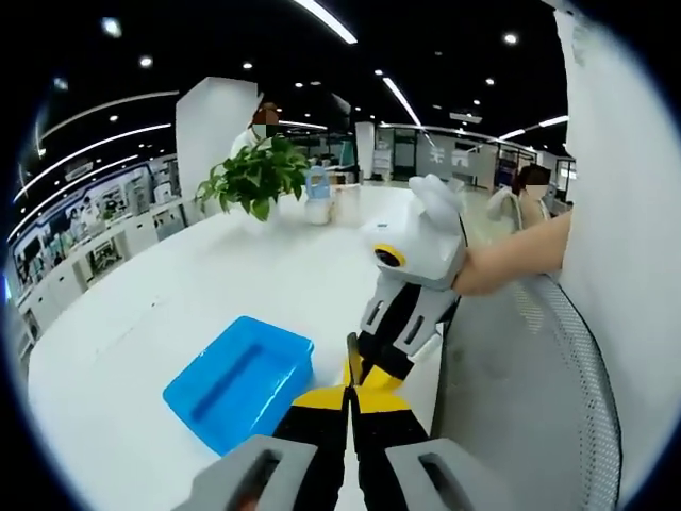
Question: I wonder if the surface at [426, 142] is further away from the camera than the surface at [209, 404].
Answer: Yes.

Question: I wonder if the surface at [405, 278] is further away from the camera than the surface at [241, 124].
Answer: No.

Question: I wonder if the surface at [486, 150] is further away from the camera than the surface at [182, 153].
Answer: Yes.

